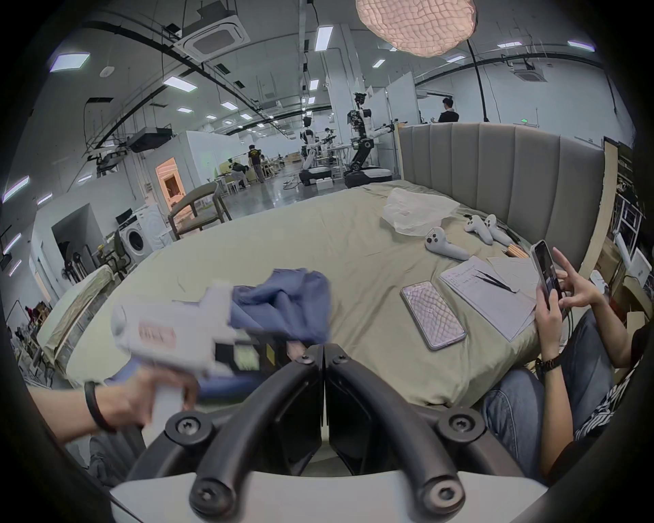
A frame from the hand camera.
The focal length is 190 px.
<question>Depth estimate for the spot at 429,304, please. Reply in plain English.</question>
<answer>I'd say 33.2 cm.</answer>
<question>Of the spot at 395,295 and the spot at 229,236, which lies nearer to the camera? Reply in plain English.</question>
<answer>That would be the spot at 395,295.</answer>
<question>Tell me the distance from the viewpoint to the spot at 318,141. Reply in plain English.</question>
<answer>That's 361.8 cm.</answer>
